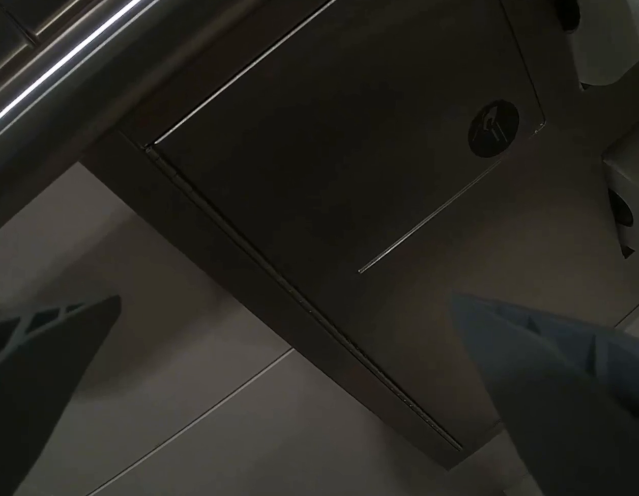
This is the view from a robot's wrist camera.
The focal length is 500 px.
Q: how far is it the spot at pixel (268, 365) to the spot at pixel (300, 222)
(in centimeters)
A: It comes to 12.0 centimeters.
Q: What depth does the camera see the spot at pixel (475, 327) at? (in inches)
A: Roughly 4.2 inches.
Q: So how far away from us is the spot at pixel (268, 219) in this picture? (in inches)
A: Estimated at 10.9 inches.
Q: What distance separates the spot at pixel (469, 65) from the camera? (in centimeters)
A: That's 27.1 centimeters.
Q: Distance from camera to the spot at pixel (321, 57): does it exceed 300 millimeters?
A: No
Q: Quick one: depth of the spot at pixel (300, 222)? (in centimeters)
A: 28.7 centimeters.
